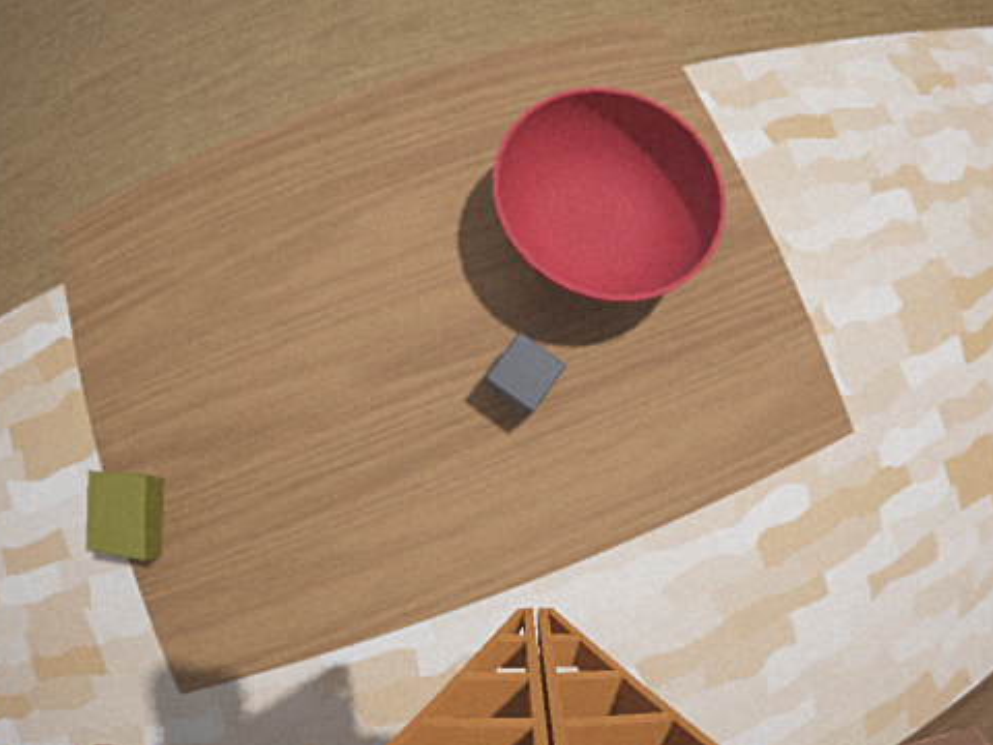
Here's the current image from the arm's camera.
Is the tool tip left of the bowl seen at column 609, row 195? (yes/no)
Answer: yes
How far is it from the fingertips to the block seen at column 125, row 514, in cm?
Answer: About 30.5cm straight-line.
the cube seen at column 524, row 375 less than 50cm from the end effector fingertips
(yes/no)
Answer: yes
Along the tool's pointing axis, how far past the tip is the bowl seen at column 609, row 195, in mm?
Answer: About 298mm along the axis.
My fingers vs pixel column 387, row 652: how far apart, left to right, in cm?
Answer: Something like 7.6cm left.
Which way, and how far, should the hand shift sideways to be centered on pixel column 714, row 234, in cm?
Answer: About 11.8cm right.
